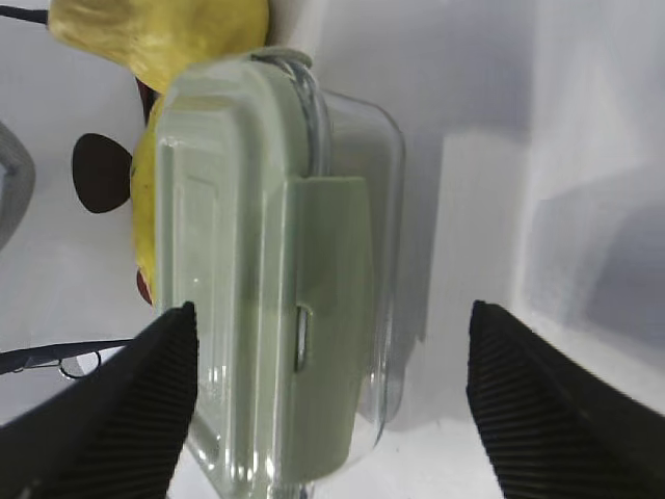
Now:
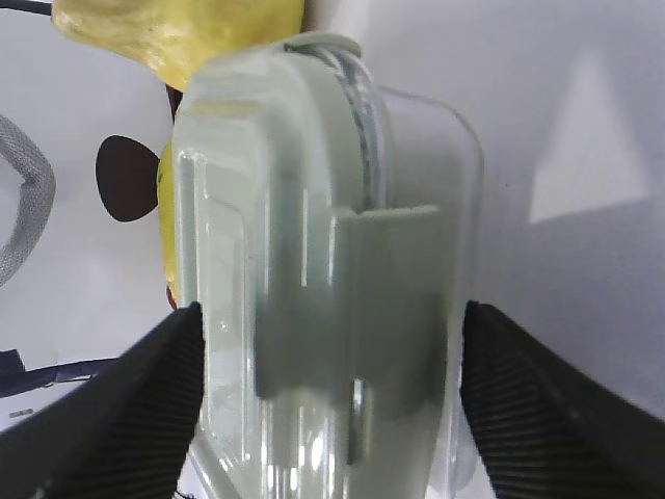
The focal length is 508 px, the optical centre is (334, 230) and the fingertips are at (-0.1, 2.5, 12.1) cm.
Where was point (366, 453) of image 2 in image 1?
[308, 365]
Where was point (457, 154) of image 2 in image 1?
[385, 145]
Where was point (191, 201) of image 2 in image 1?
[171, 179]
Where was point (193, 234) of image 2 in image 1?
[171, 206]
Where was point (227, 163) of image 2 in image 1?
[203, 147]
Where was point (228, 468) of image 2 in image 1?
[199, 403]
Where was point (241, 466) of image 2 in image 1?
[209, 389]
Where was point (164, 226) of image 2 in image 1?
[136, 215]
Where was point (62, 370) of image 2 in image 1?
[33, 354]
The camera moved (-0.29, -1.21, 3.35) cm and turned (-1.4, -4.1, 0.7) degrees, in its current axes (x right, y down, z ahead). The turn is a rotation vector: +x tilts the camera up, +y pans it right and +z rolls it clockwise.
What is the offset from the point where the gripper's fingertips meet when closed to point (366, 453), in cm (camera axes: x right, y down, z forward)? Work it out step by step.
Same point in image 1: (308, 365)
Lens distortion: small
With the camera's turn undone = (308, 365) rotated by (1.4, 4.1, -0.7) degrees = (346, 352)
Shift in y = 352 - 453 = -101 px
Pixels from centre = 352 - 230 = 122 px
Depth = (focal length × move down - pixels from centre × move ahead) / shift = (508 × (-1.21) - 122 × 3.35) / (-101) = (-614.68 - 408.7) / (-101) = -1023.38 / (-101) = 10.1 cm
Right of the camera = (x - centre x) × depth / focal length = (366 - 334) × 10.1 / 508 = 0.6 cm
Down from the camera = (y - centre y) × depth / focal length = (453 - 230) × 10.1 / 508 = 4.4 cm
Offset = (right, down, depth) - fingertips = (0.6, 4.4, 10.1) - (-0.1, 2.5, 12.1) = (0.7, 1.9, -2.0) cm
If I closed now, would that point be between the fingertips? maybe
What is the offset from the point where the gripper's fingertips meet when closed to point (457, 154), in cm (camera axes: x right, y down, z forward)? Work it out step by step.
Same point in image 1: (385, 145)
Lens distortion: small
With the camera's turn undone = (385, 145) rotated by (1.4, 4.1, -0.7) degrees = (421, 130)
Shift in x = 421 - 457 = -36 px
Pixels from centre = 421 - 334 = 87 px
Depth = (focal length × move right - pixels from centre × move ahead) / shift = (508 × (-0.29) - 87 × 3.35) / (-36) = (-147.32 - 291.45) / (-36) = -438.77 / (-36) = 12.2 cm
Right of the camera = (x - centre x) × depth / focal length = (457 - 334) × 12.2 / 508 = 3.0 cm
Down from the camera = (y - centre y) × depth / focal length = (154 - 230) × 12.2 / 508 = -1.8 cm
Offset = (right, down, depth) - fingertips = (3.0, -1.8, 12.2) - (-0.1, 2.5, 12.1) = (3.1, -4.3, 0.1) cm
If I closed now, would that point be between the fingertips? no
